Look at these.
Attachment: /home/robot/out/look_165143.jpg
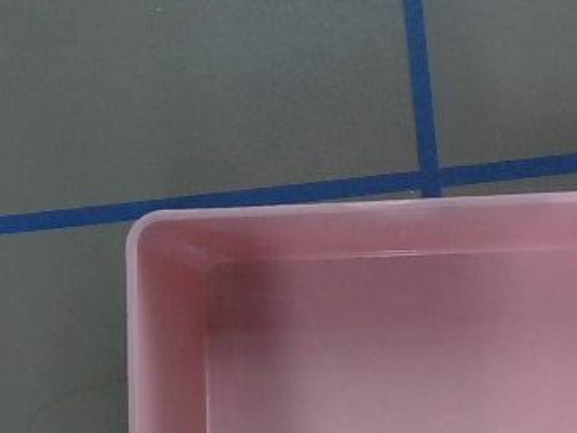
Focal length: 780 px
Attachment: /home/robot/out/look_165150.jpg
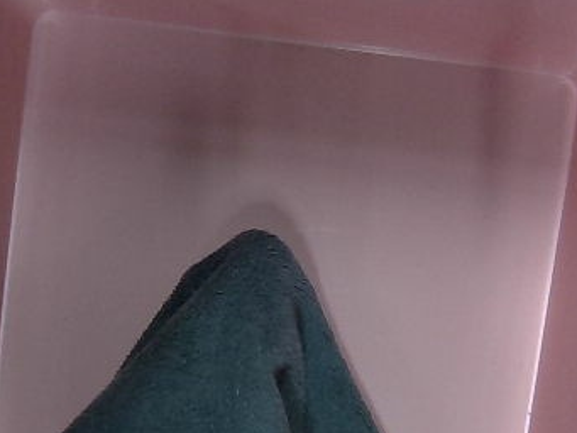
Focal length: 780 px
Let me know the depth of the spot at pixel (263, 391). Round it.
27 cm
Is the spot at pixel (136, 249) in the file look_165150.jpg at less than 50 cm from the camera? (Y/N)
Y
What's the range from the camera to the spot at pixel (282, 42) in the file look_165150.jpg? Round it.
32 cm
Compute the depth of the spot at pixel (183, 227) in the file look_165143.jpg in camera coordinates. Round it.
33 cm
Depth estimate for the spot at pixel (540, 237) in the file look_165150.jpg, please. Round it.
32 cm
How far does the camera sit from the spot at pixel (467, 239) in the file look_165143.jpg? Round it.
38 cm
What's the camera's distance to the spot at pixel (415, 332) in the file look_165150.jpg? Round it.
32 cm
